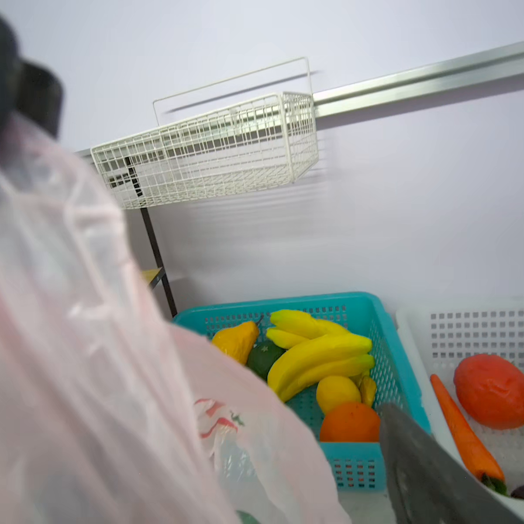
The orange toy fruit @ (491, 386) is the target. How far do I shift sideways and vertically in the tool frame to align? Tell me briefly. The gripper should go 27.2 centimetres right and 18.6 centimetres down.
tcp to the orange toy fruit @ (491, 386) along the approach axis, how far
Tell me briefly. Around 16.7 centimetres to go.
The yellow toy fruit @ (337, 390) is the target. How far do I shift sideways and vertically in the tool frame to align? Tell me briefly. The gripper should go 11.5 centimetres right and 23.6 centimetres down.
